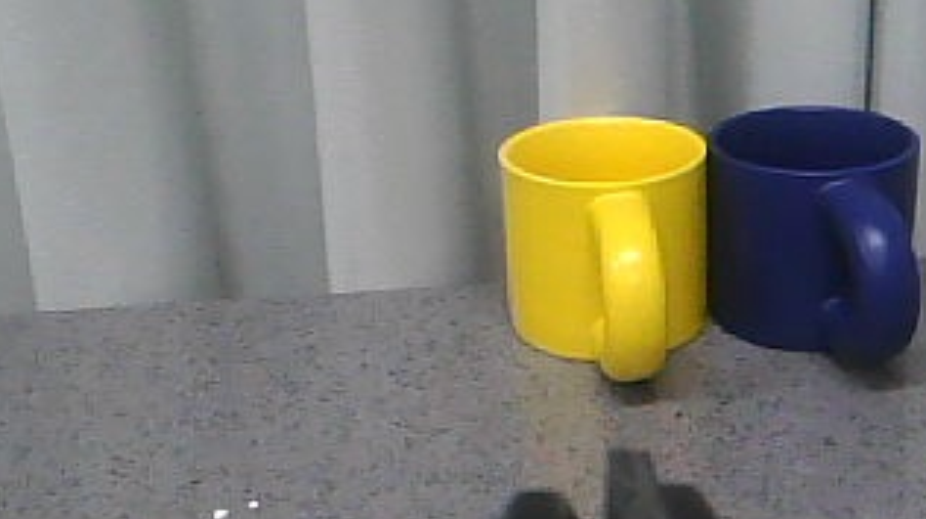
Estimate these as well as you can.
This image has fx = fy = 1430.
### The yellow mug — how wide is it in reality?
Roughly 8.3 cm

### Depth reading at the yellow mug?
Roughly 56.9 cm

